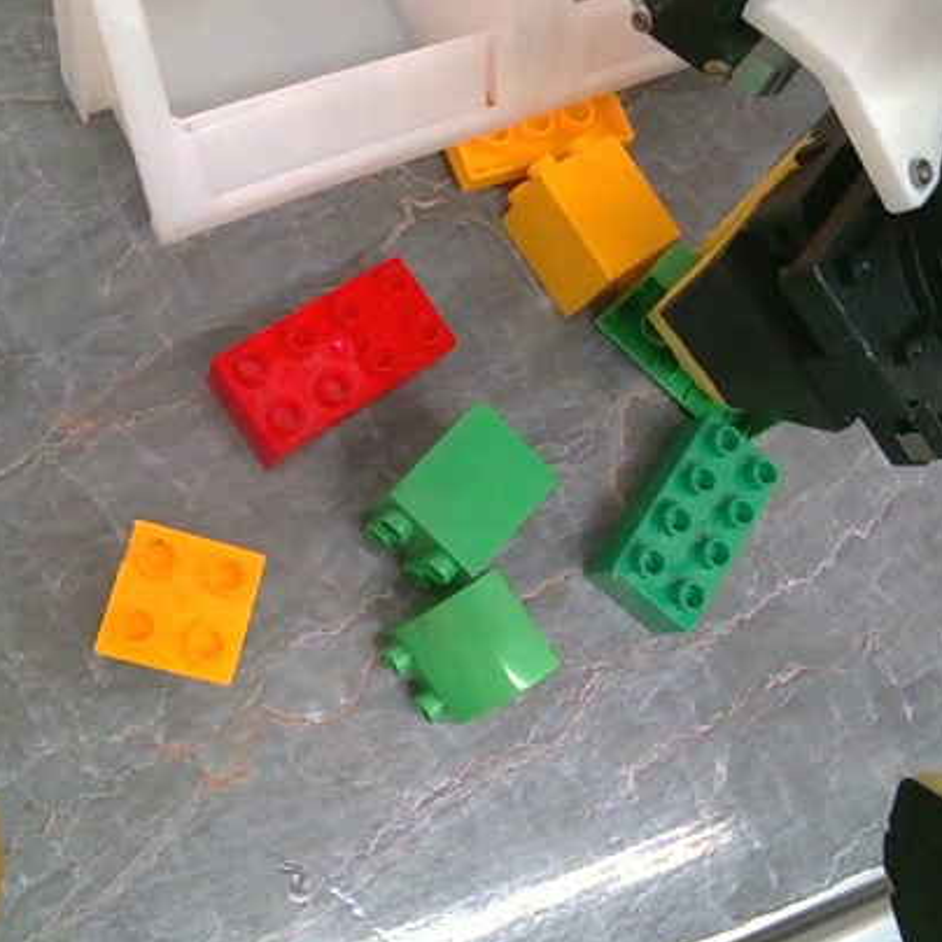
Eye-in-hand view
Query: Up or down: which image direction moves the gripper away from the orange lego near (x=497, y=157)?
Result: down
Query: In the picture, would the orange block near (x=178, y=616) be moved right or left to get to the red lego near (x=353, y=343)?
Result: right
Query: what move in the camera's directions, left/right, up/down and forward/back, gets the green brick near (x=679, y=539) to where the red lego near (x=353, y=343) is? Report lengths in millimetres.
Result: left by 96, up by 56, back by 18
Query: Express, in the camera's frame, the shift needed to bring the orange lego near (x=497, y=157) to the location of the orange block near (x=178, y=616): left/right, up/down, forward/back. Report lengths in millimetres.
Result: left by 80, down by 134, back by 80
